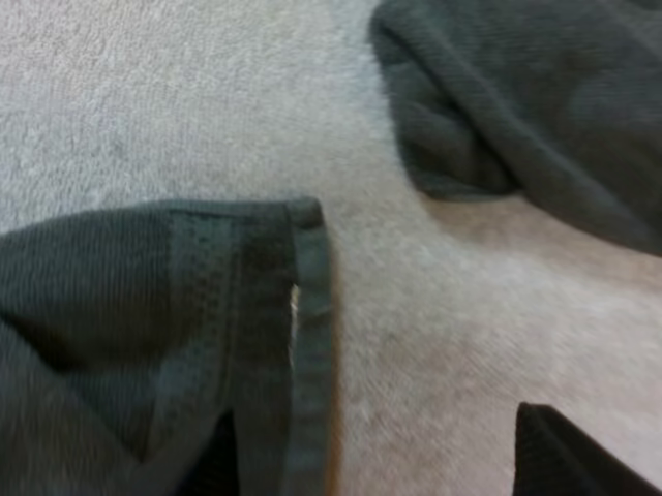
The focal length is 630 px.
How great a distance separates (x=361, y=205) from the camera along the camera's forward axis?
11.18 inches

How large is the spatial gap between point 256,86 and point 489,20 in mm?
103

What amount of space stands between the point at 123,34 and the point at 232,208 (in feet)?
0.284

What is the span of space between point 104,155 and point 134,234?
0.039m

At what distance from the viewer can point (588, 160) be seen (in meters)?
0.287

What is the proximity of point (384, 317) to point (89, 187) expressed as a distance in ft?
0.439

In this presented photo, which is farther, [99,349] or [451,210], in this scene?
[451,210]

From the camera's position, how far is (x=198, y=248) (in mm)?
249

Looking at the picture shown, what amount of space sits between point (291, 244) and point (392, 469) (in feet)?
0.345

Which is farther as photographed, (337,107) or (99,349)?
(337,107)

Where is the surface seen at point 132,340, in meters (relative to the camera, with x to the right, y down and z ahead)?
(-0.078, 0.031, 0.239)

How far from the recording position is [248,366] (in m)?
0.253

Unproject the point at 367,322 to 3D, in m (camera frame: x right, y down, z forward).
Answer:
(0.013, 0.029, 0.276)

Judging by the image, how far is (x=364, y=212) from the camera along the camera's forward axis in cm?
28.4

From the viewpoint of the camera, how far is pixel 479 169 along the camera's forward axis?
0.932 feet

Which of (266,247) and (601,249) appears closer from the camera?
(266,247)

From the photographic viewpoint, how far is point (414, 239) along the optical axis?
0.288 metres

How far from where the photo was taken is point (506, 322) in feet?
0.966

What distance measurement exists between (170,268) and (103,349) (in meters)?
0.038

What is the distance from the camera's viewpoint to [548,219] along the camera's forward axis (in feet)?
1.016

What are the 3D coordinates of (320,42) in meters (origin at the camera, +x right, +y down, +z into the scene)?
(-0.008, -0.099, 0.291)
